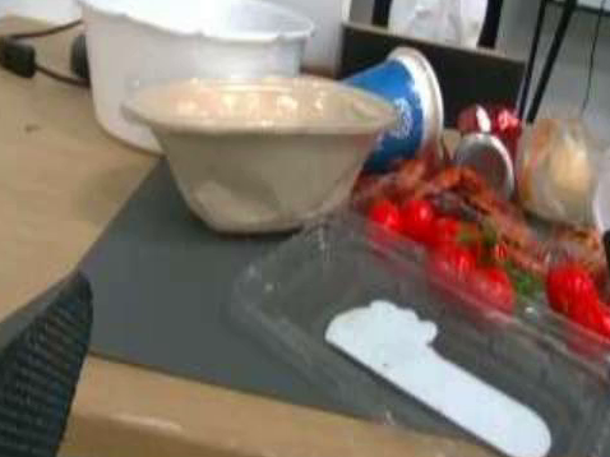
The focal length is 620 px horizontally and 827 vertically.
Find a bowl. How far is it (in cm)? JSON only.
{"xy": [149, 29], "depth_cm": 48.3}
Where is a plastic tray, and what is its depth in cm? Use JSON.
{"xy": [332, 269], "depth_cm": 38.9}
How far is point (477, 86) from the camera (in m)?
0.752
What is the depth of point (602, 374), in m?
0.331
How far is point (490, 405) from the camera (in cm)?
31.4
